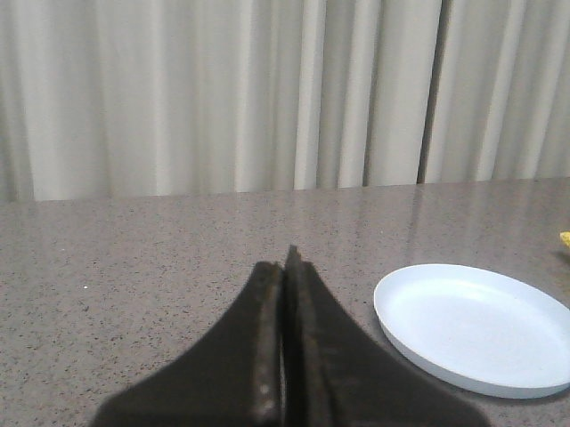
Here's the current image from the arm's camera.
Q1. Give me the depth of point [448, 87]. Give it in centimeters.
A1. 80.2

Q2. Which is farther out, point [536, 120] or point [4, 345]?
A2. point [536, 120]

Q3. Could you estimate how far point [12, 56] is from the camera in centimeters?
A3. 63.8

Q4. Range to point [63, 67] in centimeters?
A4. 64.3

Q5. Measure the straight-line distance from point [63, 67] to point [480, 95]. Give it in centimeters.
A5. 72.0

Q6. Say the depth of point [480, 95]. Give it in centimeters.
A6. 83.5

